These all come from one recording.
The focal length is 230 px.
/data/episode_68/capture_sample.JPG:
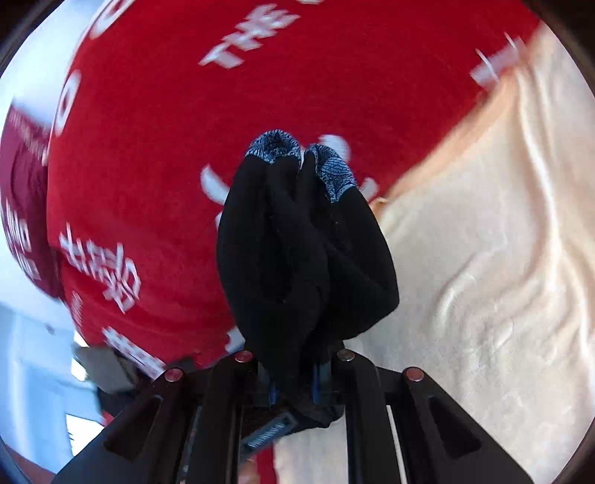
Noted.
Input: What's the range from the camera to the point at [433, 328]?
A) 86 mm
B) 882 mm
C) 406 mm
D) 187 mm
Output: D
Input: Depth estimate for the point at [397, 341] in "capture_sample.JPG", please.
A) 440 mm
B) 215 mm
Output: B
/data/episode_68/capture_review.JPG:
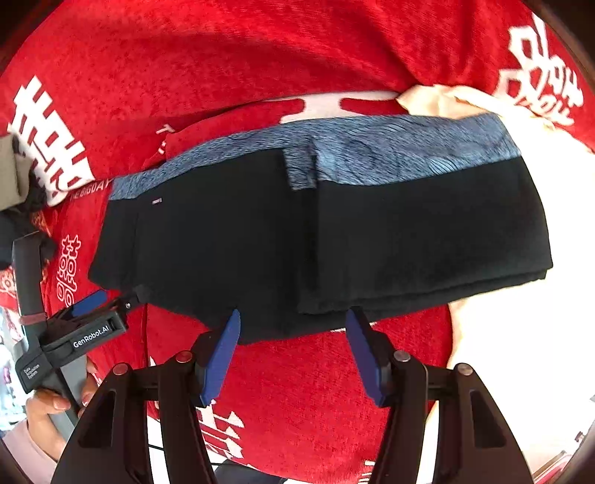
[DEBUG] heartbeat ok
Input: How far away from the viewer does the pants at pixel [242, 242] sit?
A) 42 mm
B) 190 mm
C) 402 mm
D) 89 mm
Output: B
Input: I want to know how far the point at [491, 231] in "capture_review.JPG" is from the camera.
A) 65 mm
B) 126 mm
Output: B
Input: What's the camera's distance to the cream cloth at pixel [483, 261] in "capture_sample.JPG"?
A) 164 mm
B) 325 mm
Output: A
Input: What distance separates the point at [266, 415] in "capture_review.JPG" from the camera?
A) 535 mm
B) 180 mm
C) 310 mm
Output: B
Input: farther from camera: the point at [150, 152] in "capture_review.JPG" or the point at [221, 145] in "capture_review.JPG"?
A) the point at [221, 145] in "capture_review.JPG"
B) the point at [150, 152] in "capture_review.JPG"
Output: B
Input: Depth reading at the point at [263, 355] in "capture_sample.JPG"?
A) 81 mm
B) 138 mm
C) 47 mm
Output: A
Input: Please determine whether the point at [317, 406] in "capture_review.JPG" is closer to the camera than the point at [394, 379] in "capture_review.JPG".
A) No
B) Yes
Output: A
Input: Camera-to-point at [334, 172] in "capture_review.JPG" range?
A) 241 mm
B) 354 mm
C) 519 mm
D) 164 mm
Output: D
